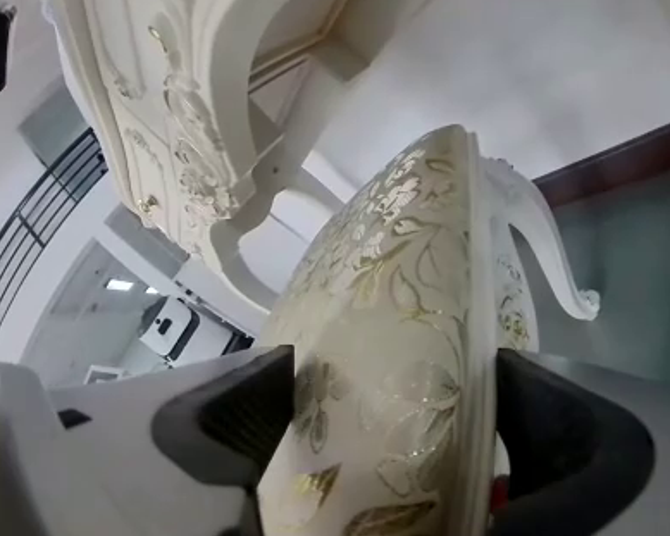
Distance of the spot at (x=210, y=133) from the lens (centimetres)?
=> 15.4
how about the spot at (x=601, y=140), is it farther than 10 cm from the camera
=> yes
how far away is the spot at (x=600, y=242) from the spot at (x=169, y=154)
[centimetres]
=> 69.8
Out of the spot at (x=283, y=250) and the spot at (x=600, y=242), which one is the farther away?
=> spot at (x=283, y=250)
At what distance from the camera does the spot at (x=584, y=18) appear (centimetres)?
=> 14.8
